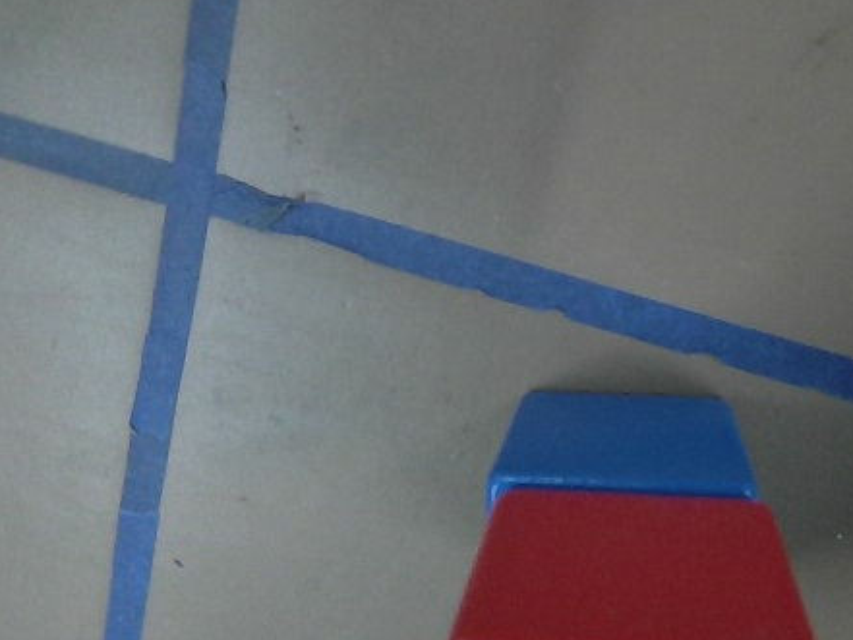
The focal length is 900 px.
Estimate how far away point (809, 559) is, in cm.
21.5
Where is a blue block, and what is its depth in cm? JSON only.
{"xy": [614, 443], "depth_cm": 17.9}
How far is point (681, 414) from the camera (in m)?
0.20
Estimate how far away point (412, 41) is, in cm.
18.8
